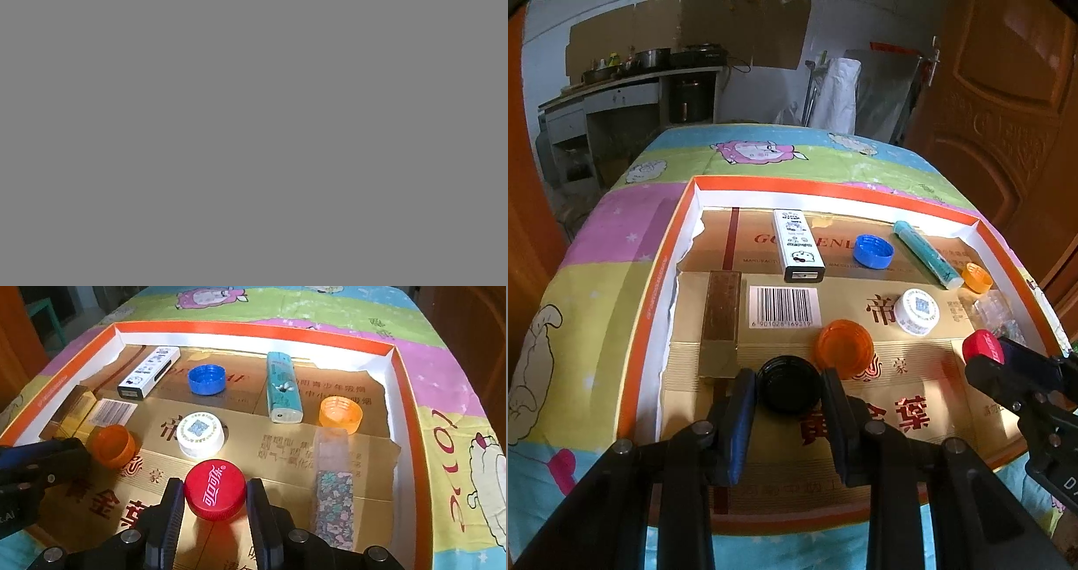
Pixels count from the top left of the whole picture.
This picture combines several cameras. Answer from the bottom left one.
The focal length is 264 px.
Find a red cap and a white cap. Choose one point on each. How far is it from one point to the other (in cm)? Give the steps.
Red cap: at (216, 495), depth ≈ 11.7 cm
White cap: at (199, 439), depth ≈ 16.1 cm
Gap across the image ≈ 2.4 cm
Depth gap = 16.1 − 11.7 = 4.4 cm
Distance = √(gap across the image² + depth gap²) = √(2.4² + 4.4²) = 5.0 cm
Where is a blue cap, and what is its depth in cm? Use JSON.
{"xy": [206, 378], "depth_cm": 21.7}
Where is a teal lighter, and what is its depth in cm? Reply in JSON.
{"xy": [282, 387], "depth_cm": 18.6}
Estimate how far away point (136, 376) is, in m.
0.217
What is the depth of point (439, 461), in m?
0.141
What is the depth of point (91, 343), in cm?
25.6
